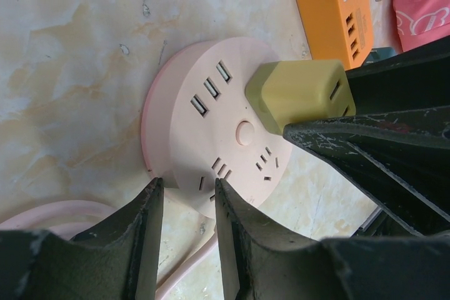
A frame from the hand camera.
Operator: Which way should someone move the yellow plug so it appears centred left-to-right in the photo, with the camera unchanged? Format: JSON
Robot: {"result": "left"}
Operator: Moving the gripper 0.3 metres ahead, are its fingertips carried past the orange power strip? Format: JSON
Robot: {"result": true}
Operator: To reach where the yellow plug sits, must the orange power strip move closer to the camera or farther from the camera? Format: JSON
Robot: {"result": "closer"}
Operator: To get the orange power strip onto the yellow plug, is the required image direction down or up? Format: JSON
Robot: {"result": "down"}
